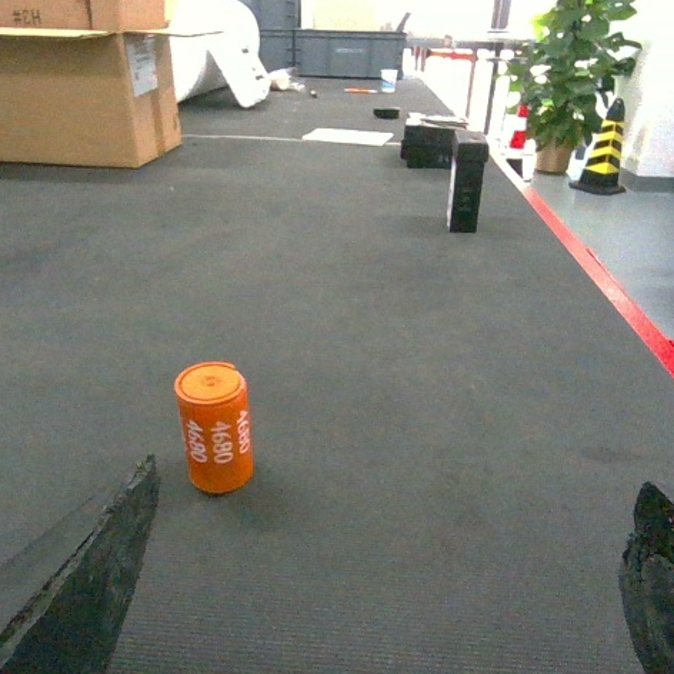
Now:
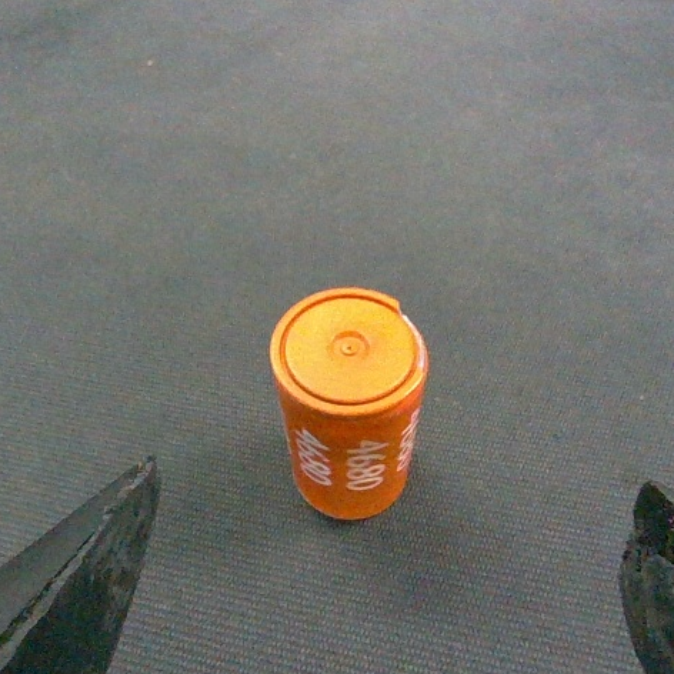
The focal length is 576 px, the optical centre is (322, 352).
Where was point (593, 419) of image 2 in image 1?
[355, 440]
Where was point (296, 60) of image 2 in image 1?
[194, 274]
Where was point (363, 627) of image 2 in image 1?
[226, 535]
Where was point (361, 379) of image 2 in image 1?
[215, 393]
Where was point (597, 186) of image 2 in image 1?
[373, 334]
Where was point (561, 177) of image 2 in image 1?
[353, 331]
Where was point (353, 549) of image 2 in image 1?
[221, 504]
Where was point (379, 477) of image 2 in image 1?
[230, 453]
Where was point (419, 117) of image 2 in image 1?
[271, 303]
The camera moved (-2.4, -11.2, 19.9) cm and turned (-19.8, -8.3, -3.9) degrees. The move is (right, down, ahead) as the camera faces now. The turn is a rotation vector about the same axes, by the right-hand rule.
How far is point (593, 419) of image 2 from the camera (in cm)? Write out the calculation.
Match in image 1: (355, 440)
Lens distortion: small
Corrected for the turn = (355, 440) rotated by (19.8, 8.3, 3.9) degrees = (442, 243)
Shift in y = 243 − 419 = -176 px
Pixels from centre = 243 − 352 = -109 px
Depth = (focal length × move down − pixels from centre × move ahead) / shift = (576 × (-11.2) − (-109) × 19.9) / (-176) = (-6451.2 − (-2169.1)) / (-176) = -4282.1 / (-176) = 24.3 cm
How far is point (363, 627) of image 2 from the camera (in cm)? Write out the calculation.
Match in image 1: (226, 535)
Lens distortion: small
Corrected for the turn = (226, 535) rotated by (19.8, 8.3, 3.9) degrees = (309, 325)
Shift in y = 325 − 627 = -302 px
Pixels from centre = 325 − 352 = -27 px
Depth = (focal length × move down − pixels from centre × move ahead) / shift = (576 × (-11.2) − (-27) × 19.9) / (-302) = (-6451.2 − (-537.3)) / (-302) = -5913.9 / (-302) = 19.6 cm
